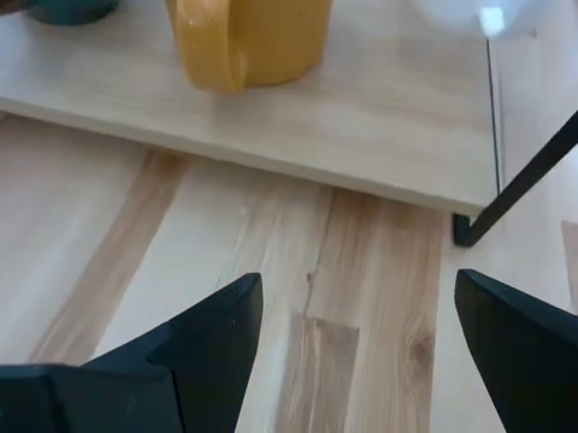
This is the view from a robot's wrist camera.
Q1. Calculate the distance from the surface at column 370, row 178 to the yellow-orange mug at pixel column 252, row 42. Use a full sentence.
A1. The direct distance between the surface at column 370, row 178 and the yellow-orange mug at pixel column 252, row 42 works out to 97mm.

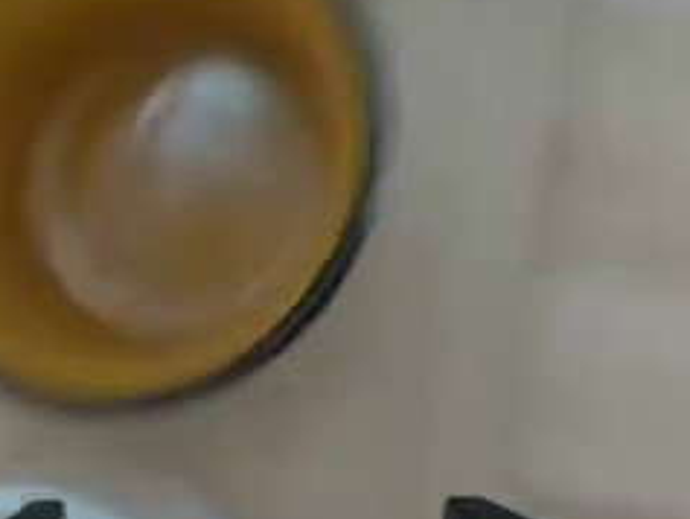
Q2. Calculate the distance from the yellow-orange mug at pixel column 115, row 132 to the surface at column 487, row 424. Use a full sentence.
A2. The direct distance between the yellow-orange mug at pixel column 115, row 132 and the surface at column 487, row 424 works out to 141mm.

